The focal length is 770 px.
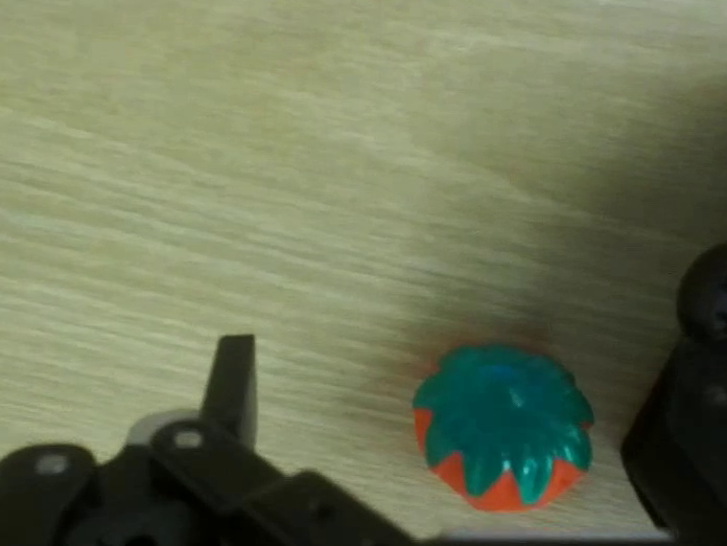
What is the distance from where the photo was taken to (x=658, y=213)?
0.678ft

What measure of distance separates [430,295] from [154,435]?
115 mm

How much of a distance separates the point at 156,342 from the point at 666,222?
0.479 ft

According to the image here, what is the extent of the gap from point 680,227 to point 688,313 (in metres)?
0.037

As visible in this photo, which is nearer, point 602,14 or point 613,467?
point 602,14

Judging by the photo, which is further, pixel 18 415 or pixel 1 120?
pixel 18 415

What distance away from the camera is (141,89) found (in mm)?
194

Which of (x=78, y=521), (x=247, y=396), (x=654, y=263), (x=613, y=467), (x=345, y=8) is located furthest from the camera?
(x=613, y=467)

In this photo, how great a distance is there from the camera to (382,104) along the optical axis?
0.645 feet

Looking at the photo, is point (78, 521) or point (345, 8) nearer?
point (78, 521)

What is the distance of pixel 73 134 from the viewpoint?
19.8 cm

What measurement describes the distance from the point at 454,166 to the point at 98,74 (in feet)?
0.311

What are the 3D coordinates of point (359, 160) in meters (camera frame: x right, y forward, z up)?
(-0.001, 0.202, 0.030)

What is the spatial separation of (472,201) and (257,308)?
67 mm

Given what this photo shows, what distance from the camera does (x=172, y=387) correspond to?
228mm

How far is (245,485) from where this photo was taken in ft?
0.324

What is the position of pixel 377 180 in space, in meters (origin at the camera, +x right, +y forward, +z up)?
(0.004, 0.204, 0.025)

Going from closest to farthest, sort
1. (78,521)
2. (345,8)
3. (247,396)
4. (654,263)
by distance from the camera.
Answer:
(78,521) < (247,396) < (345,8) < (654,263)

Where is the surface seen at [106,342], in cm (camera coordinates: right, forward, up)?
(-7.6, 22.2, -2.1)

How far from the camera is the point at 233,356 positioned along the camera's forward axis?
0.142 metres

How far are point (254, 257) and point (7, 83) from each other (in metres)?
0.078

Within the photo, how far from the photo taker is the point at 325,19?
0.188m

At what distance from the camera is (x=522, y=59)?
0.192 m
